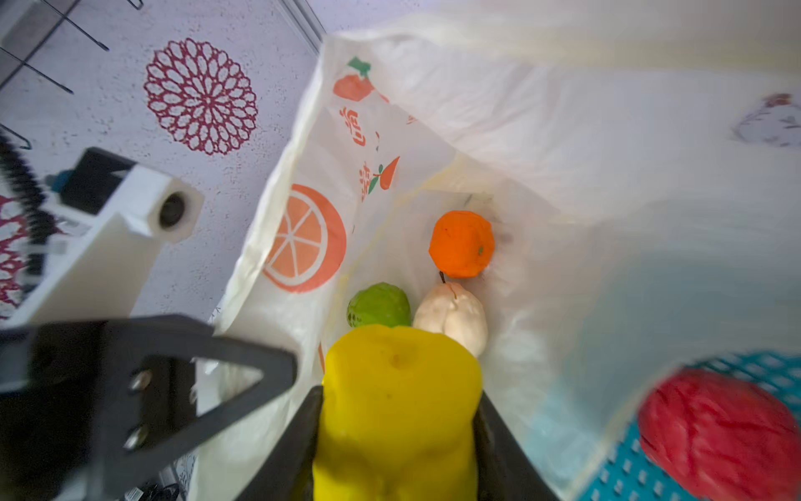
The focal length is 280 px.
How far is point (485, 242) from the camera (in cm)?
28.8
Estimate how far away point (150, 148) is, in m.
0.453
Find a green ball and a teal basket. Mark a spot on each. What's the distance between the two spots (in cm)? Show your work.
Green ball: at (379, 305), depth ≈ 29.2 cm
Teal basket: at (630, 479), depth ≈ 20.4 cm
Difference in the image plane ≈ 21.4 cm
Depth difference = 29.2 − 20.4 = 8.8 cm
Straight-line distance = √(difference in the image plane² + depth difference²) = √(21.4² + 8.8²) = 23.1 cm
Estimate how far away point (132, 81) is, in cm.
41.8
